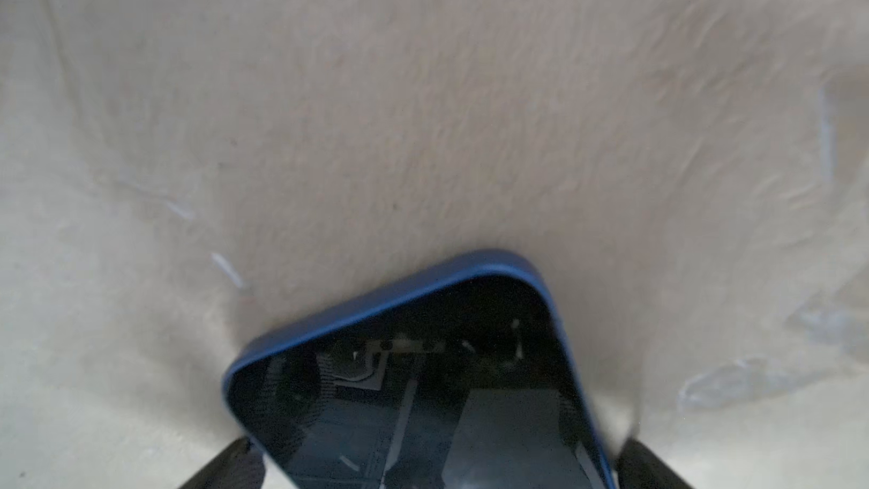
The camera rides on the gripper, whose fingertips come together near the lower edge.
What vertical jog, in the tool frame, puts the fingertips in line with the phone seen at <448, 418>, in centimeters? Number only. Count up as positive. 2.1
